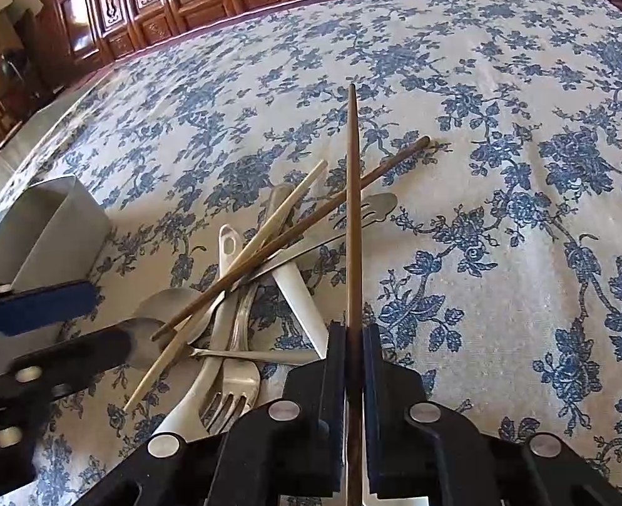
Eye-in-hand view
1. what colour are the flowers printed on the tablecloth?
the flowers are blue.
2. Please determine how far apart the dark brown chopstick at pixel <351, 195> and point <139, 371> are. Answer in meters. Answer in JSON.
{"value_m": 0.151}
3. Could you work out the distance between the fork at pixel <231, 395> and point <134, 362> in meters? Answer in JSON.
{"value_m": 0.072}
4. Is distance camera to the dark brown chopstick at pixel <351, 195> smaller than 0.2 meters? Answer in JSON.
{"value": true}
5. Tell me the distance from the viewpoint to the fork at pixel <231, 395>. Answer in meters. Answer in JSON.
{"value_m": 0.171}
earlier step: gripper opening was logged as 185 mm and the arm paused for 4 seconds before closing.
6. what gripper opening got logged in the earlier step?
the gripper opening was logged as 185 mm.
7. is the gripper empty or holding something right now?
holding a chopstick
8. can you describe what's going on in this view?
a black gripper is over a table covered with a floral cloth, with a chopstick upright between its jaws. below it there's a messy pile of forks, spoons and more chopsticks. a grey container sits off to the left and some carved wooden furniture is in the background.
